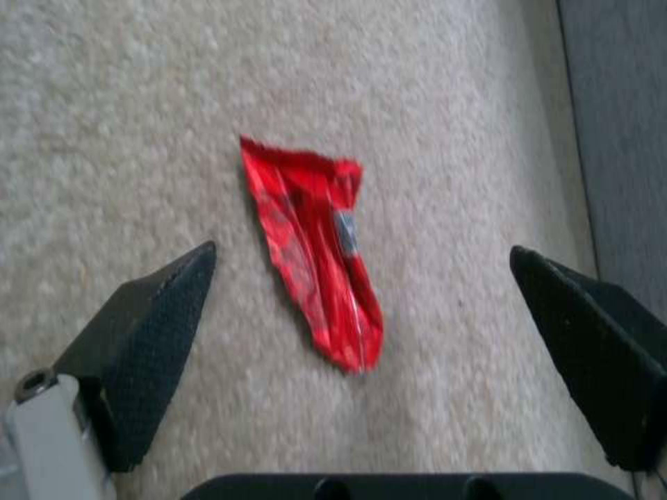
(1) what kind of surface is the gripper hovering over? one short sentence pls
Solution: It's over a beige, speckled surface that looks like carpet.
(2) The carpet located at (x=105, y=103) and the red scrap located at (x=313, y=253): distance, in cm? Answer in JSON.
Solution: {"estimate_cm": 9.5}
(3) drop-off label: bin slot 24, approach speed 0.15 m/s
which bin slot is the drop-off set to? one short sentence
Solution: The drop-off is set to bin slot 24.
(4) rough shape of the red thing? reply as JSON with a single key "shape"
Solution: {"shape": "elongated"}
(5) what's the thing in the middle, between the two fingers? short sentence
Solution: It's a shiny, crumpled red wrapper.
